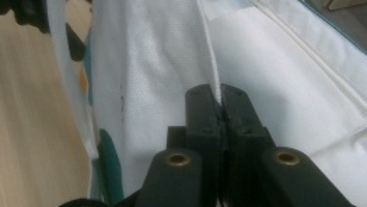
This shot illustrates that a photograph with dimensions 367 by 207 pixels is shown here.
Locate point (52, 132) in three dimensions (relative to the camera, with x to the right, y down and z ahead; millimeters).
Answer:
(-158, 34, 370)

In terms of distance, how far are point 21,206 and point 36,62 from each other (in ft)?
0.63

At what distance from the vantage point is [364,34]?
1678 millimetres

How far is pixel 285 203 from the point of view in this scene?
0.06m

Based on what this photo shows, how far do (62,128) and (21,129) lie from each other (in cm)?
4.6

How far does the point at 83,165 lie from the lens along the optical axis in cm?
35.7

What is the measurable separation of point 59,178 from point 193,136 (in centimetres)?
31.0

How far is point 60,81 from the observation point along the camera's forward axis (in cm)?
40.7

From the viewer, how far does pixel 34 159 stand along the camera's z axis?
1.144ft

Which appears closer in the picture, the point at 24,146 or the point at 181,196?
the point at 181,196

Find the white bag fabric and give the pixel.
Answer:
(279, 60)

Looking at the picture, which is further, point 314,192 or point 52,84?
point 52,84

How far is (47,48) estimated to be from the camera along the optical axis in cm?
43.0

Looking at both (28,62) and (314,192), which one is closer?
(314,192)

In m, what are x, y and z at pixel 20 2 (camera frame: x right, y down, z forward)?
(-0.152, -0.095, 0.278)

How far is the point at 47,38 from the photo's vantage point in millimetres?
438

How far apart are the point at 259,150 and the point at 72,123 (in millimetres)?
342

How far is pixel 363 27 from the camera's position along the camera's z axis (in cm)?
171.2
